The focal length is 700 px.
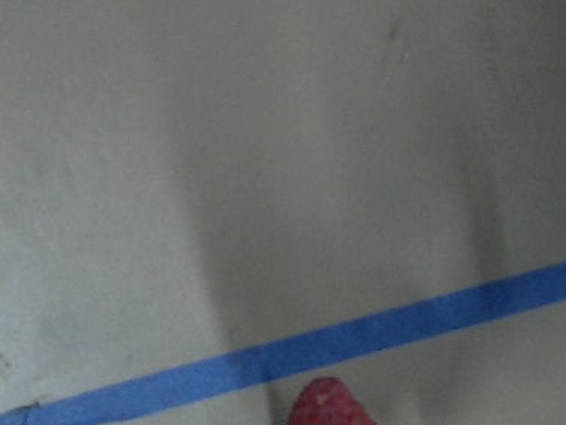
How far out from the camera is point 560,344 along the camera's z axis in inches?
6.87

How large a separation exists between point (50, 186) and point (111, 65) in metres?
0.03

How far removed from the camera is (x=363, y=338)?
167 mm

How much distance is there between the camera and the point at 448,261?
0.17m

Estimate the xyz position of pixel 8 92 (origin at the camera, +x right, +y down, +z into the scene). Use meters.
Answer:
(-0.057, -0.025, 0.145)

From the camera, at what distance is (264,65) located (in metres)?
0.15

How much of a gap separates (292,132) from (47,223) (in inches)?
2.26

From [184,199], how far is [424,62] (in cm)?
6.1

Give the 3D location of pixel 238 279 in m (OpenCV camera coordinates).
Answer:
(-0.010, 0.015, 0.160)

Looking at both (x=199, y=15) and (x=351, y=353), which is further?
(x=351, y=353)

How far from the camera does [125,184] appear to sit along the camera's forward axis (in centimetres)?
15.2

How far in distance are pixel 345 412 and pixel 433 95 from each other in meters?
0.07

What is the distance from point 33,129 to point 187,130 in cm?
3.2

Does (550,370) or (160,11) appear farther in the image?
(550,370)

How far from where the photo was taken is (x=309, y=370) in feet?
0.55

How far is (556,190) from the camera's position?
165 mm

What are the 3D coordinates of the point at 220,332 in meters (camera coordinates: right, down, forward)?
(-0.015, 0.028, 0.163)

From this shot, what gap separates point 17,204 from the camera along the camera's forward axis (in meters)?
0.15

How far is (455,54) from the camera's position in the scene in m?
0.15
